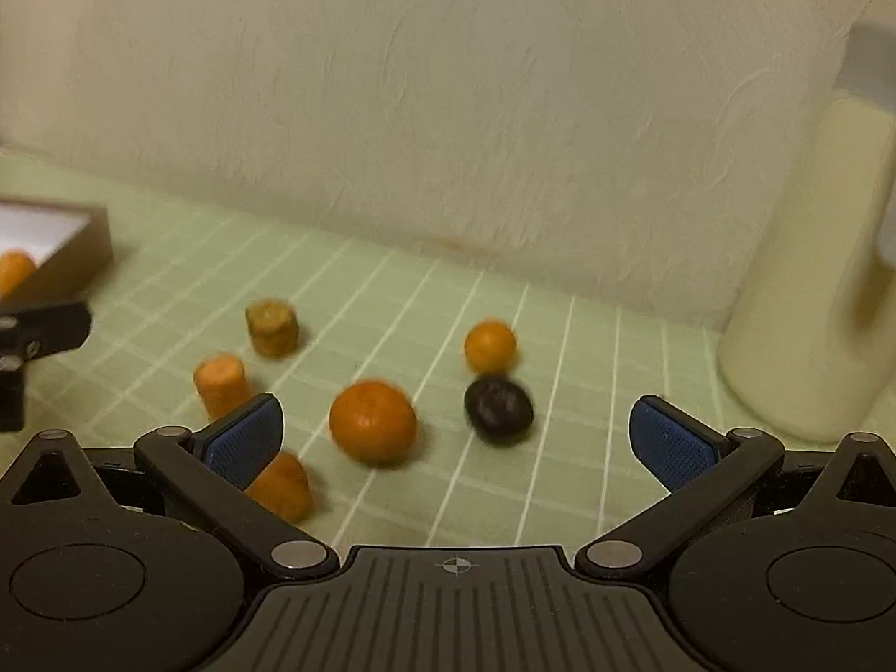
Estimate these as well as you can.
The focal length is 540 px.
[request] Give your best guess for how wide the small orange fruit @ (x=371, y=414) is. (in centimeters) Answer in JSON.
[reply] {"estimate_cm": 4.4}
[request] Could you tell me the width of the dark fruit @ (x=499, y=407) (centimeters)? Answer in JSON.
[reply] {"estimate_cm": 3.9}
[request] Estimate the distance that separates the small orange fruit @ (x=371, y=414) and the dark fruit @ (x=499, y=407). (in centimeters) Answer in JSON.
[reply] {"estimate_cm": 7.0}
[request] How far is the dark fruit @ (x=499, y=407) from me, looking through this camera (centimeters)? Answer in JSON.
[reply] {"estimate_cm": 27.9}
